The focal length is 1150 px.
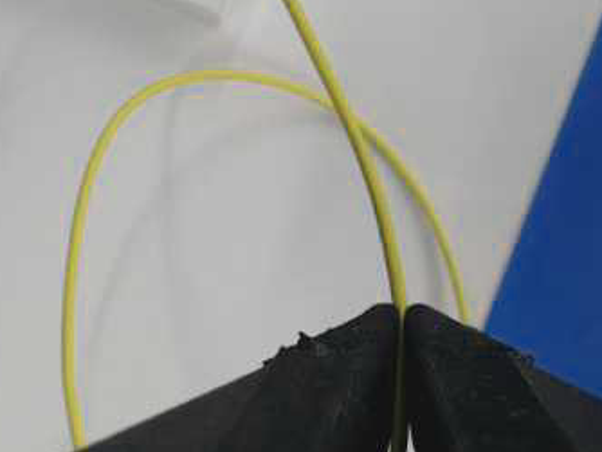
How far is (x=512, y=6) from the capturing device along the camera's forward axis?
28.8 centimetres

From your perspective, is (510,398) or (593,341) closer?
(510,398)

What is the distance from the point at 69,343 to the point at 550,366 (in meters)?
0.125

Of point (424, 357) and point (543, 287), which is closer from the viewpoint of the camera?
point (424, 357)

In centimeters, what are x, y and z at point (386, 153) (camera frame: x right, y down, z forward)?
(2.1, -1.8, 28.1)

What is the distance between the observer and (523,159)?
0.289 m

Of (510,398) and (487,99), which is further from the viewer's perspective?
(487,99)

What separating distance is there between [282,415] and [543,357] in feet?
0.698

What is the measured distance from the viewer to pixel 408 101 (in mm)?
285

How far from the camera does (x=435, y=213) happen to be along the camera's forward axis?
286 millimetres

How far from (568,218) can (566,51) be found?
0.144ft

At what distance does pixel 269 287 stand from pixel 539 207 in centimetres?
7.5

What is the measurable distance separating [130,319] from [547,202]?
0.366 ft

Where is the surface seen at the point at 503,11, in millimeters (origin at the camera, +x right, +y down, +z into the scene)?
(51, -54, 288)

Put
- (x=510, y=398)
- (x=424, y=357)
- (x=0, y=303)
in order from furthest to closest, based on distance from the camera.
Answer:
(x=0, y=303) → (x=424, y=357) → (x=510, y=398)

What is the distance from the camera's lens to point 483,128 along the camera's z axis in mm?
288

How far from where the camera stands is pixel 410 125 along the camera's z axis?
28.6 centimetres

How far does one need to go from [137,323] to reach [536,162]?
0.351ft

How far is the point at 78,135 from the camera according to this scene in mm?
273

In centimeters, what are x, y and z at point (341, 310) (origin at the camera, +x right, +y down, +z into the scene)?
(1.0, 2.1, 28.3)

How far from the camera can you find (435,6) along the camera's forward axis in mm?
286

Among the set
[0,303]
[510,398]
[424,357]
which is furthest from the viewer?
[0,303]

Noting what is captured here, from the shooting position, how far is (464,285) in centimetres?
28.7
